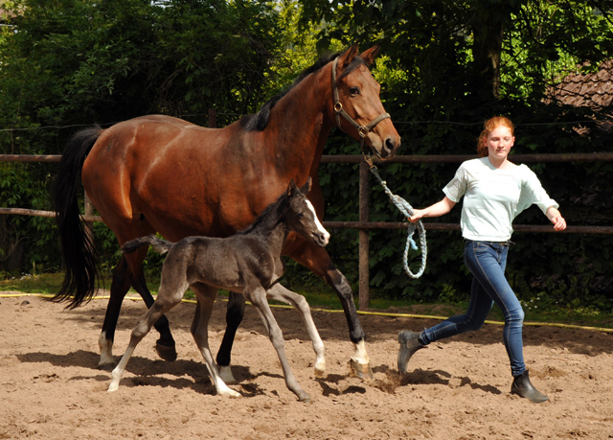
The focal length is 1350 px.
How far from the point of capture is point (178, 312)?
14.2 meters

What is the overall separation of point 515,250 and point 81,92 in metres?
7.92

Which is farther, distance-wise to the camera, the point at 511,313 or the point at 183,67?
the point at 183,67

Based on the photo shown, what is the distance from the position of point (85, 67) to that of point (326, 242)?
41.1 feet

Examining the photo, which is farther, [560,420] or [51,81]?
[51,81]

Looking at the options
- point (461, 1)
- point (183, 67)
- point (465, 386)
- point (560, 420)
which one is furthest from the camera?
point (183, 67)

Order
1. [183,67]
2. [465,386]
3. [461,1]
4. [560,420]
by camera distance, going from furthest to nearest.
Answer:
[183,67], [461,1], [465,386], [560,420]

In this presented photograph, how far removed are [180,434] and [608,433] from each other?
219 centimetres

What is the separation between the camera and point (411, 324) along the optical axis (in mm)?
12773

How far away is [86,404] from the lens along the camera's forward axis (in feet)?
26.2

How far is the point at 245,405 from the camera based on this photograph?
7898 mm

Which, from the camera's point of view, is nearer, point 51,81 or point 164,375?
point 164,375

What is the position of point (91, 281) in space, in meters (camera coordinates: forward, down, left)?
(11.52, 0.52, 1.83)

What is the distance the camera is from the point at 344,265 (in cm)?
1648

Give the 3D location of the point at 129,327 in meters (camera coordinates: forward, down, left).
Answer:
(12.70, 1.01, 1.66)

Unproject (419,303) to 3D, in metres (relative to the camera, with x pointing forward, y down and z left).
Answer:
(15.36, 0.95, -1.28)

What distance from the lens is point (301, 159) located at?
29.2 ft

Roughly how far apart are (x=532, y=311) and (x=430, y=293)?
1400mm

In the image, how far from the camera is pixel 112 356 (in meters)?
10.3

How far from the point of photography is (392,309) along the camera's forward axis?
14289 millimetres

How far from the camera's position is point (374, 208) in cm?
1563

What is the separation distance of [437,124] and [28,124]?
24.3ft

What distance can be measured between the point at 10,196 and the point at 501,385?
1212 centimetres
